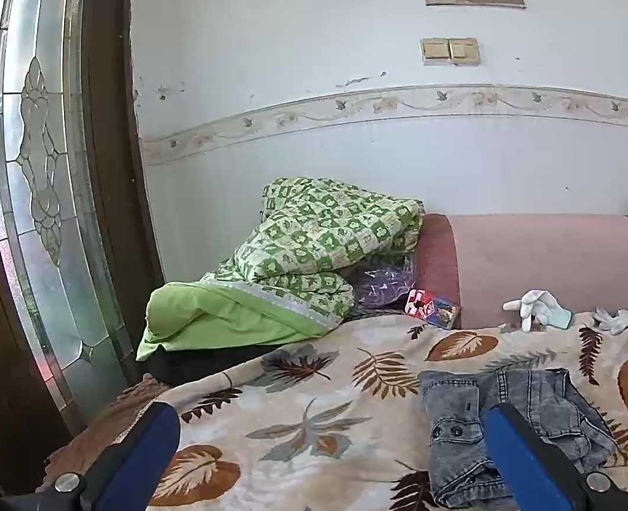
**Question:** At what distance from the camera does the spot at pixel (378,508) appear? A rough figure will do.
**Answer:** 0.32 m, roughly.

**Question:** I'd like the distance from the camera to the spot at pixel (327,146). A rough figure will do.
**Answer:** Estimated at 1.07 m.

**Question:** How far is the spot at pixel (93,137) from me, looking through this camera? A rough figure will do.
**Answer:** Around 0.92 m.

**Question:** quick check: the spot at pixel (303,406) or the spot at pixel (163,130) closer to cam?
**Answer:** The spot at pixel (303,406), by the look of it.

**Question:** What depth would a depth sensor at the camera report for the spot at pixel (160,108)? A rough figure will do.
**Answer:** Depth: 1.17 m.

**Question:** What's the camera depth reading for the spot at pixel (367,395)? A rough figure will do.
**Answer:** 0.54 m or so.

